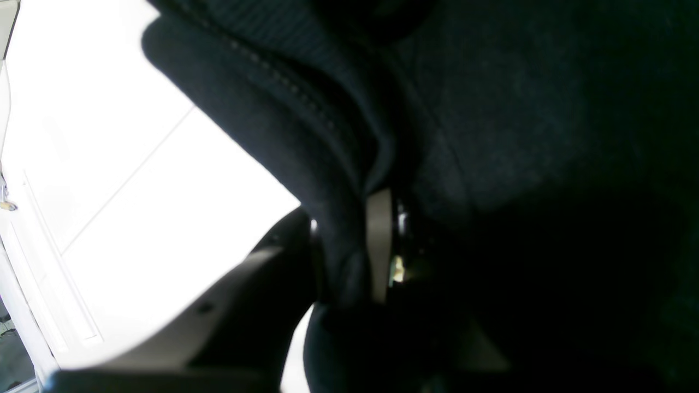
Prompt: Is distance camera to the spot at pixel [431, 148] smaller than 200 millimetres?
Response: yes

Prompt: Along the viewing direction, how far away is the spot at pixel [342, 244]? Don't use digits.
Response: ninety millimetres

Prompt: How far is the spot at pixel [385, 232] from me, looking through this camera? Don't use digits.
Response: ninety-one millimetres

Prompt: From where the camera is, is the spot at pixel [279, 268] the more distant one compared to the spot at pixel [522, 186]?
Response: no

